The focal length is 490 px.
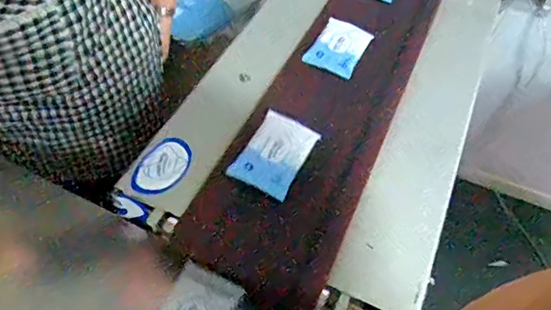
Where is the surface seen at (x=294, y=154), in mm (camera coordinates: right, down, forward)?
(29, -1, 730)

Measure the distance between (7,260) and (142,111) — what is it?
1.088ft

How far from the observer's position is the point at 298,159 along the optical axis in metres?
0.726

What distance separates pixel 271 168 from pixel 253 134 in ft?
0.244

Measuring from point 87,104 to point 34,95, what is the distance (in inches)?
3.18

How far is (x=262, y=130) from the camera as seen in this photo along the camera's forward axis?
2.478 feet

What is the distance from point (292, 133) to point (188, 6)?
3.167 feet

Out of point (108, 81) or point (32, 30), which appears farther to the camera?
point (108, 81)

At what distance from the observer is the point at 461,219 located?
0.667 metres

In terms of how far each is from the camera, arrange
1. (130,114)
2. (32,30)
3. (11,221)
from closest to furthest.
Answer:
1. (32,30)
2. (11,221)
3. (130,114)

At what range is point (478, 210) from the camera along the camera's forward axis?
0.646 m

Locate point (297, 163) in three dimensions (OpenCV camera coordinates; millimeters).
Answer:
(32, 13, 723)

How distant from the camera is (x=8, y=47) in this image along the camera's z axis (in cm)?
65.9

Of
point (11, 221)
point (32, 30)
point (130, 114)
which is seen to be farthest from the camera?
point (130, 114)

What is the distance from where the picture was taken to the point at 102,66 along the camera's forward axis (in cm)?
76.9

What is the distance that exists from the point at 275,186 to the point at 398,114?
0.280 m

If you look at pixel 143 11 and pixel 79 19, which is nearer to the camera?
pixel 79 19

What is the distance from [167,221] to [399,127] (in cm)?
40.8

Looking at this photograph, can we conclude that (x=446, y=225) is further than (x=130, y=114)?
No

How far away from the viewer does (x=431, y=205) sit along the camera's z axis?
0.698m

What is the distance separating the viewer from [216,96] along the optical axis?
82.7cm

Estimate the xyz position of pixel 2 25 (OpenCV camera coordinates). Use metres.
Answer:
(-0.353, -0.167, 0.633)

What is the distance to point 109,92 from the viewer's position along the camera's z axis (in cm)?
80.7
